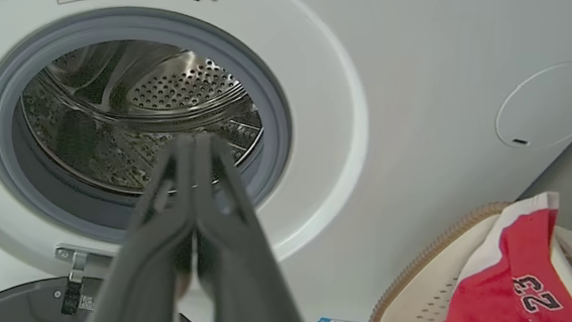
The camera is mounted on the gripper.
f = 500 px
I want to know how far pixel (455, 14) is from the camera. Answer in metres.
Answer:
0.471 meters
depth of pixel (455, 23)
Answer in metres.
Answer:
0.479 meters
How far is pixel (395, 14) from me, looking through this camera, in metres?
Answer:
0.459 meters
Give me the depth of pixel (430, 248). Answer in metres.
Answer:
0.598 meters
